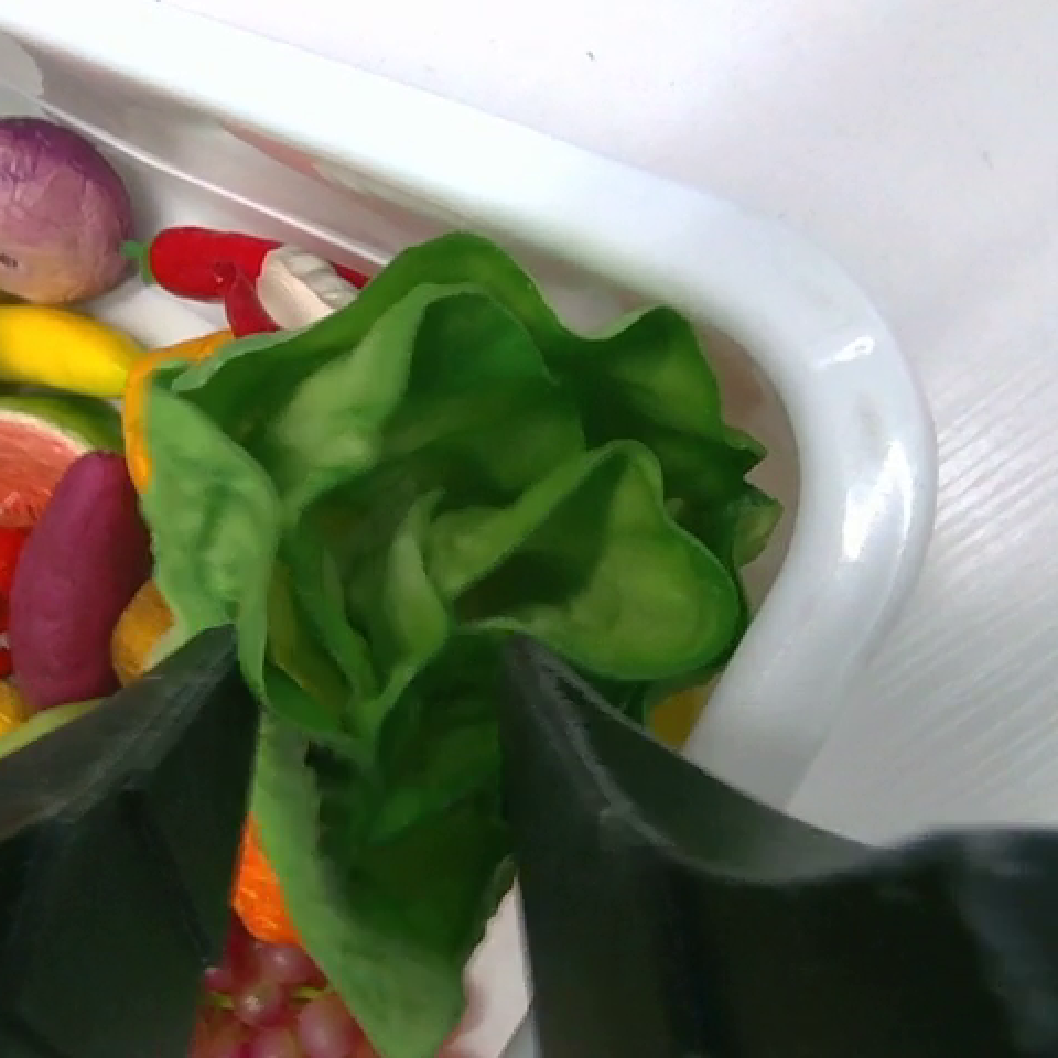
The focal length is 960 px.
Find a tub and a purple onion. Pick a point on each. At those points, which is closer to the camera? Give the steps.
Tub: pixel (845, 375), depth ≈ 12.6 cm
Purple onion: pixel (29, 203), depth ≈ 33.3 cm
Compare the depths: 12.6 < 33.3
Closer: tub
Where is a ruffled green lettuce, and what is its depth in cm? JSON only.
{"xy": [448, 463], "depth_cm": 14.6}
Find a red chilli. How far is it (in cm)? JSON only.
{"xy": [217, 258], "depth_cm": 32.8}
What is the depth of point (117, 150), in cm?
34.4
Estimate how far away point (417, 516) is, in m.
0.143
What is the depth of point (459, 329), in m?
0.137
